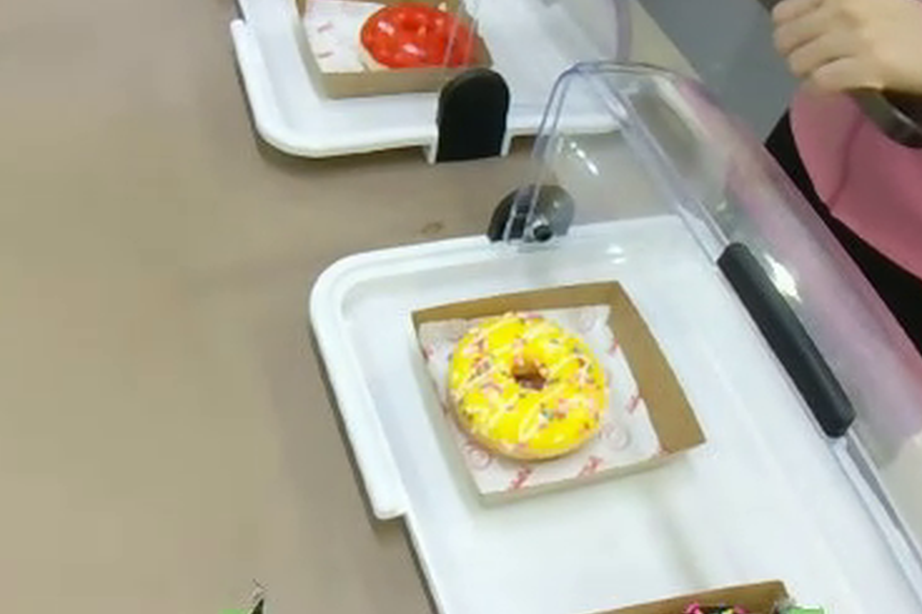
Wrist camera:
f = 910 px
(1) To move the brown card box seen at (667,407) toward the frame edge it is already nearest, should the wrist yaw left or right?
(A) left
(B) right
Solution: (A)
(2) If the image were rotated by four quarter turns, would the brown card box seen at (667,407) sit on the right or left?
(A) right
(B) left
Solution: (A)
